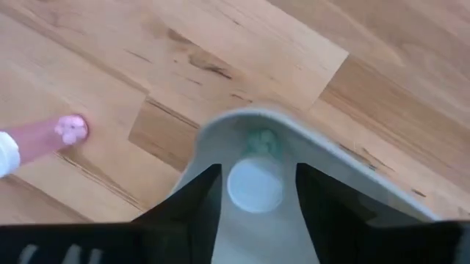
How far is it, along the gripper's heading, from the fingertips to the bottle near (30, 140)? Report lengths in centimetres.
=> Approximately 3.3 cm.
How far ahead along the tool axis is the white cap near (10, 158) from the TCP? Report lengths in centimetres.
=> Around 2.0 cm forward.
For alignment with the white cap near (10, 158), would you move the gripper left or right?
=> I'm going with left.
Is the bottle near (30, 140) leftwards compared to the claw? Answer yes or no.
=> yes
